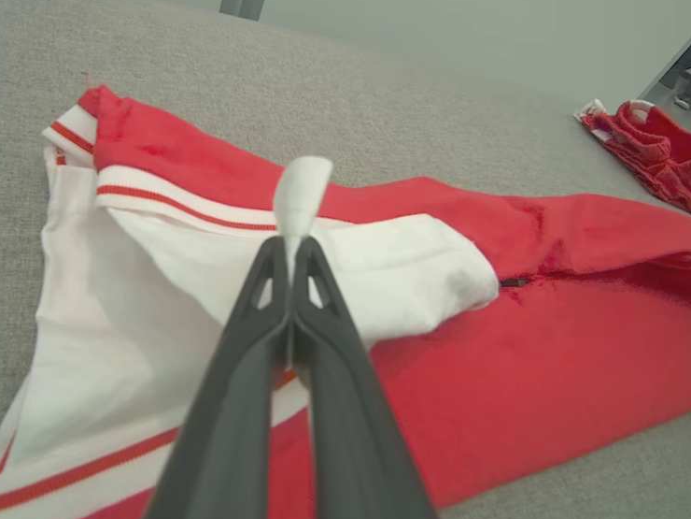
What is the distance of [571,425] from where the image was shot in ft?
0.732

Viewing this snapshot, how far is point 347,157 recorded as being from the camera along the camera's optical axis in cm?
27.9

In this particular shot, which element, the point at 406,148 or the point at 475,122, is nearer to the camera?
the point at 406,148

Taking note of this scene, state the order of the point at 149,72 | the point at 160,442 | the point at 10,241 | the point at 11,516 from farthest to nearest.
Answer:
the point at 149,72 > the point at 10,241 > the point at 160,442 > the point at 11,516

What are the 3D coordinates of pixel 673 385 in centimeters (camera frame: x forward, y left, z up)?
(27.6, -17.9, -6.8)

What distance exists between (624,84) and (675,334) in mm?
1078

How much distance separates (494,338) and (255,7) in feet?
2.186

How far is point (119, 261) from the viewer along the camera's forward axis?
154mm

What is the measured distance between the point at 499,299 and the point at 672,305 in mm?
155

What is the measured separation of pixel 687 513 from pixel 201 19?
17.37 inches

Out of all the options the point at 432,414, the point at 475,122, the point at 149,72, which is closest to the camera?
the point at 432,414

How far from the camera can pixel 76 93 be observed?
0.218 metres

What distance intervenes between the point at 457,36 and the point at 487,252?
76.7 cm

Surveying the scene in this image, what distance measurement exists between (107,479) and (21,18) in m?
0.280

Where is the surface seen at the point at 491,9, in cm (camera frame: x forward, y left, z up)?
(85.3, -27.4, 46.6)

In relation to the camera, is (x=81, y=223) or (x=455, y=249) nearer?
(x=81, y=223)

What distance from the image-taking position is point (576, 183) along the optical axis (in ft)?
1.314

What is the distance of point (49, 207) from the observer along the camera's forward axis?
0.560 ft

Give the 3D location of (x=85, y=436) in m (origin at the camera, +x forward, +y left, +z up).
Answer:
(0.118, 0.070, -0.049)

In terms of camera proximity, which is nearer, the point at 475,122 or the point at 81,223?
the point at 81,223

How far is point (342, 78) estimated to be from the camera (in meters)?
0.360

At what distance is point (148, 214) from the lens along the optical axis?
0.140 m

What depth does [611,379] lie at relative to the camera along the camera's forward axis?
254 millimetres
